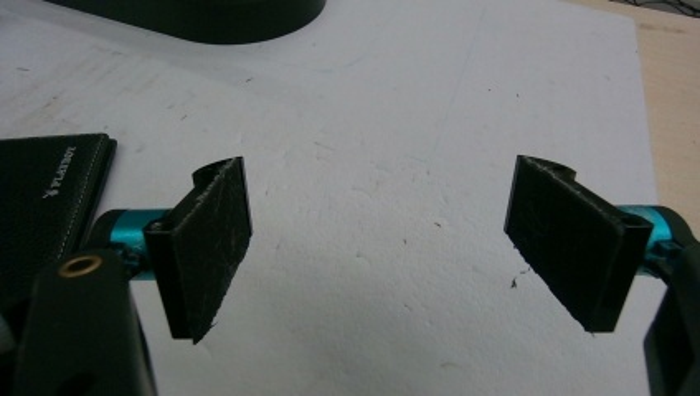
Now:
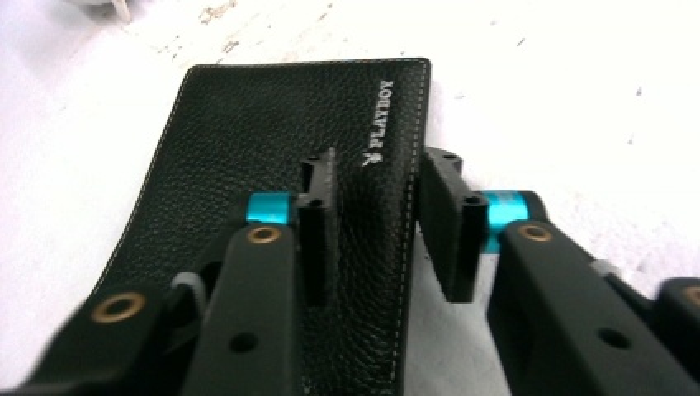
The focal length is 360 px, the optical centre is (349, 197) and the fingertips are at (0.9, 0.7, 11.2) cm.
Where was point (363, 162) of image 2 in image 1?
[43, 196]
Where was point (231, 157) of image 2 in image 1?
out of view
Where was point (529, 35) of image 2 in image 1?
[189, 113]
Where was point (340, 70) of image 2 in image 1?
[36, 142]
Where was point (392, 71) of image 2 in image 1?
[77, 141]
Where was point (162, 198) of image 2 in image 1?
out of view
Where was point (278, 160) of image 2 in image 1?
out of view
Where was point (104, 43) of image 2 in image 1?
out of view
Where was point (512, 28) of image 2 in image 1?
[180, 109]
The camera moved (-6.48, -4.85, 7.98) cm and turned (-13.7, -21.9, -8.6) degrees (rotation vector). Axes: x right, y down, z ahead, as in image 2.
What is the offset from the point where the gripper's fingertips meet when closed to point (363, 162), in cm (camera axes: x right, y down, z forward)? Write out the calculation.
Same point in image 1: (43, 196)
Lens distortion: small
Corrected for the turn = (43, 196) rotated by (13.7, 21.9, 8.6) degrees = (231, 87)
Parallax in x = 231 - 363 = -132 px
Pixels from centre = 231 - 349 = -118 px
Depth = (focal length * move right - pixels from centre * move ahead) / parallax = (360 * (-6.48) - (-118) * 7.98) / (-132) = (-2332.8 - (-941.64)) / (-132) = -1391.16 / (-132) = 10.5 cm
Right of the camera = (x - centre x) * depth / focal length = (363 - 349) * 10.5 / 360 = 0.4 cm
Down from the camera = (y - centre y) * depth / focal length = (162 - 197) * 10.5 / 360 = -1.0 cm
From the fingertips = (right, down, depth) - fingertips = (0.4, -1.0, 10.5) - (0.9, 0.7, 11.2) = (-0.5, -1.7, -0.7) cm
Between the fingers? no
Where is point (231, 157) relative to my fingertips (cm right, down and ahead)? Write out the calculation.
Same point in image 1: out of view, so can't triangulate
Estimated depth: about 11.9 cm
Right of the camera = (x - centre x) * depth / focal length = (231 - 349) * 11.9 / 360 = -3.9 cm
Down from the camera = (y - centre y) * depth / focal length = (157 - 197) * 11.9 / 360 = -1.3 cm
From the fingertips = (right, down, depth) - fingertips = (-3.9, -1.3, 11.9) - (0.9, 0.7, 11.2) = (-4.8, -2.0, 0.7) cm
Between the fingers? maybe
